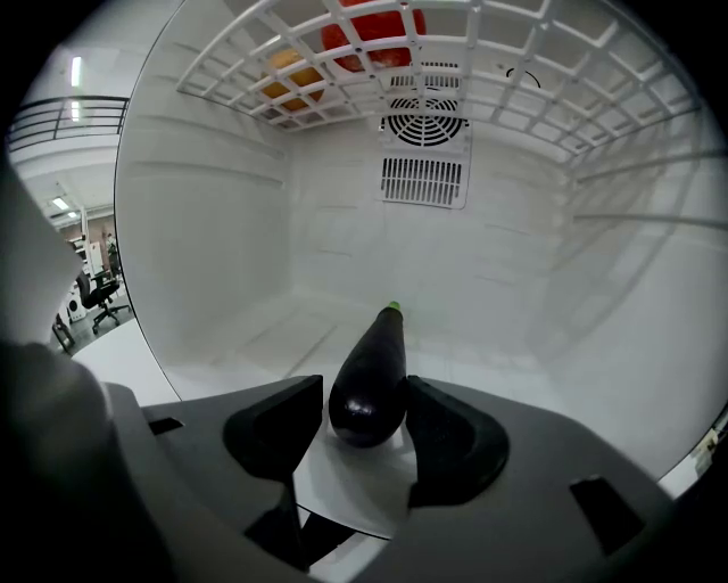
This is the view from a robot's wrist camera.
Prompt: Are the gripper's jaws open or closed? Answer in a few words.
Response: Partly open, around an object.

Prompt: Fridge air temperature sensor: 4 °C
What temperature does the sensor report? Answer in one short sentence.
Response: The sensor reports 4 °C.

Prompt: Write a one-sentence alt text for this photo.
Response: A gripper's jaws hold a dark eggplant inside a white fridge, below a wire shelf with red and yellow items on it.

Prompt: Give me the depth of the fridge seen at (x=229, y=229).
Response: about 5.8 in

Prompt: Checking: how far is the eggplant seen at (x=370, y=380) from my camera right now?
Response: about 3.2 in

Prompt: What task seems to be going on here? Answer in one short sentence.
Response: The gripper seems to be putting an eggplant into a fridge or taking it out.

